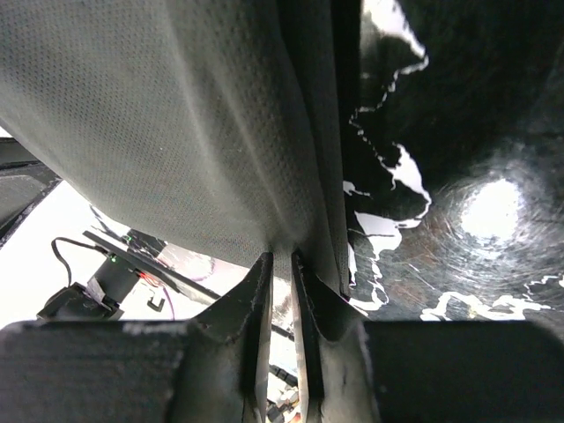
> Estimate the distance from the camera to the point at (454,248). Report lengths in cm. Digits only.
9.0
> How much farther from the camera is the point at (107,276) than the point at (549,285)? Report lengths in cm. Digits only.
45.0
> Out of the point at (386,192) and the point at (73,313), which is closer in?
point at (386,192)
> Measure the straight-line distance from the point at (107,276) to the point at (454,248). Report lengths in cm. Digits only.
55.2
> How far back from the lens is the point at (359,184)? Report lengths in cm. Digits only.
8.8
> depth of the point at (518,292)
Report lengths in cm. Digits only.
9.0
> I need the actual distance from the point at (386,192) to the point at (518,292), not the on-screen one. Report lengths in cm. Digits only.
4.5
